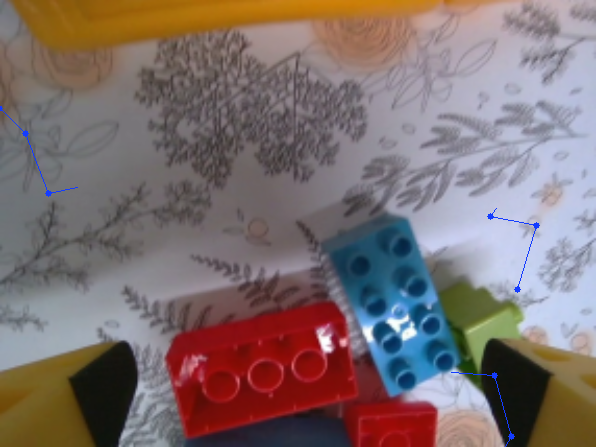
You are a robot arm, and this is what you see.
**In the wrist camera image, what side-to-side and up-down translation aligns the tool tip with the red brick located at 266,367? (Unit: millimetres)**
15 to the left; 32 down

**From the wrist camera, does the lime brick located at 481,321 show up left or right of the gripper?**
right

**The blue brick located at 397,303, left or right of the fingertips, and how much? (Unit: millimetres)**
34 to the right

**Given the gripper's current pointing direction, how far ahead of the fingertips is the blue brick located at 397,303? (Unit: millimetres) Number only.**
40

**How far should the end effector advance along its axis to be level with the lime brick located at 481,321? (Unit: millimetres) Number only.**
31

